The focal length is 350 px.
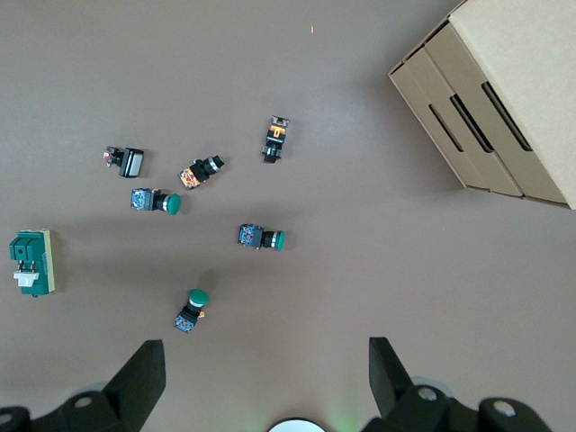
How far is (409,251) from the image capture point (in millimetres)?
636

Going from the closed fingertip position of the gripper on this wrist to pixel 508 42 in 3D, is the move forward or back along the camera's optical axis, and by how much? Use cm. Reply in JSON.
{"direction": "forward", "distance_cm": 17.3}

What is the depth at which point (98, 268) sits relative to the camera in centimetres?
66.2

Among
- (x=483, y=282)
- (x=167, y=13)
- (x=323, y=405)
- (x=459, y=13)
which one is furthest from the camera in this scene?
(x=323, y=405)

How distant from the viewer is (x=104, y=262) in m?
0.659

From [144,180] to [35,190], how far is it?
0.208 m

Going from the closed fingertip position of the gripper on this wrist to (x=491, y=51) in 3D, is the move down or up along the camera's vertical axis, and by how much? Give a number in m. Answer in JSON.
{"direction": "up", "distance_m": 0.223}

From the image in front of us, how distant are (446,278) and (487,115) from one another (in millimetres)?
347

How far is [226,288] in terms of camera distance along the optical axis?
66.0cm

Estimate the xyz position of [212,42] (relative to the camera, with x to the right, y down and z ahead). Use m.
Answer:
(-0.130, -0.294, 0.582)

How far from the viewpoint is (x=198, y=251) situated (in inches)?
25.54

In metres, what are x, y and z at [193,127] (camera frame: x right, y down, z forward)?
(-0.170, -0.158, 0.608)

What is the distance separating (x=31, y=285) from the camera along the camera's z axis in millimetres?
627

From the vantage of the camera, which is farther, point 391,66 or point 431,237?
point 431,237

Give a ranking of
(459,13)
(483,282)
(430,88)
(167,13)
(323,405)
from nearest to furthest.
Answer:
(459,13) < (430,88) < (167,13) < (483,282) < (323,405)

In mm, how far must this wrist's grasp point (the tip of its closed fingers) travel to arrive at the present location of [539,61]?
375

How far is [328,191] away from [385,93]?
0.192 metres

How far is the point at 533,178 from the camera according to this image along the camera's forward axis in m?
0.393

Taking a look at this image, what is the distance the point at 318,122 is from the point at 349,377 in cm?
49.2

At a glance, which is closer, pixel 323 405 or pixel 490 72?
pixel 490 72

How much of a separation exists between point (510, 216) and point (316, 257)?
35.6 centimetres

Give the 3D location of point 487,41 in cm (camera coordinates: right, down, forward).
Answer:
(19.3, -17.2, 33.8)

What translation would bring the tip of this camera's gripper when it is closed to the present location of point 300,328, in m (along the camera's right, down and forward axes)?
(0.030, 0.153, 0.506)

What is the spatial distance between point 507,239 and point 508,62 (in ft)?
1.277

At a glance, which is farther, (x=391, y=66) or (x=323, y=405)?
(x=323, y=405)

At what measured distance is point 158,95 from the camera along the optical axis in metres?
0.600

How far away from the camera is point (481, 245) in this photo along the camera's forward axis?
630 millimetres
